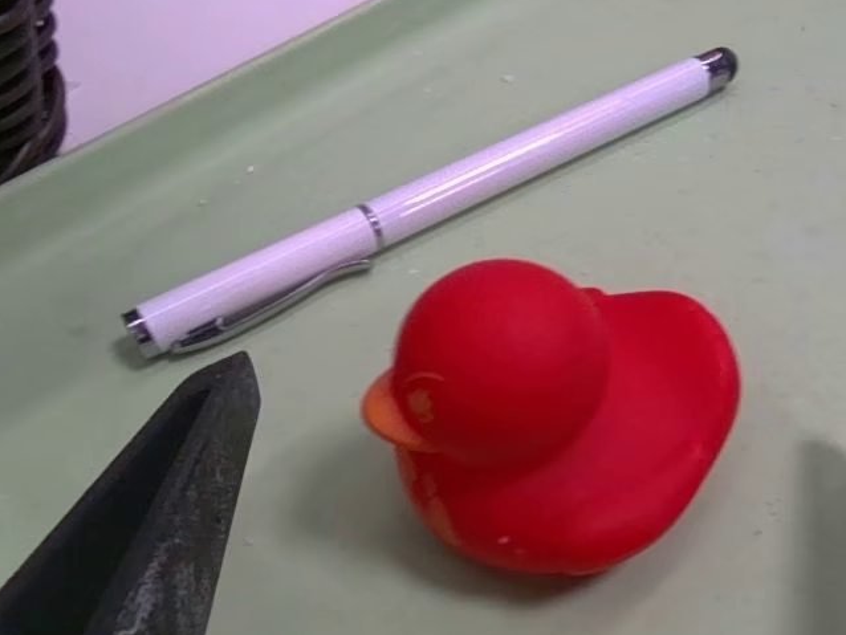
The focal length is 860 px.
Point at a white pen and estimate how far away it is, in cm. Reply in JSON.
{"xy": [222, 304], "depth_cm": 15.1}
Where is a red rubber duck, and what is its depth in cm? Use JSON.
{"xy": [598, 412], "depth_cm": 12.4}
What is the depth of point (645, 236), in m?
0.166
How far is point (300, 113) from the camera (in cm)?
17.8
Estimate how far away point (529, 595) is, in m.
0.137
